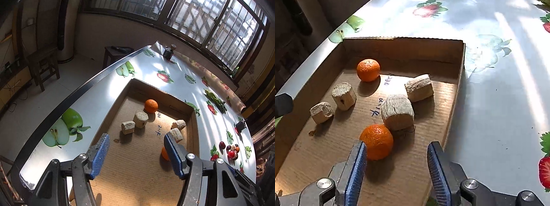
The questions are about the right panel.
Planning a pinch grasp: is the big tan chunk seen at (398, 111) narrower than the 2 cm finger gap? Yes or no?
no
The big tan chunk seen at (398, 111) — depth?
19.5 cm
